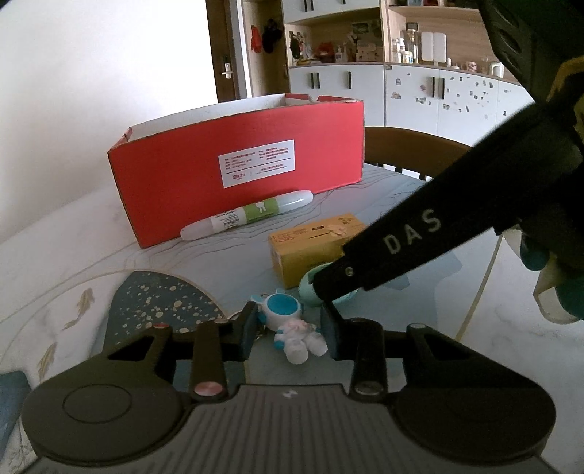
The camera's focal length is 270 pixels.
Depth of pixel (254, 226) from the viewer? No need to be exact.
That's 262mm.
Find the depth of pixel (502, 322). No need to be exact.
Its depth is about 136mm.
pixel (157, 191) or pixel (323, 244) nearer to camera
Pixel (323, 244) is closer.
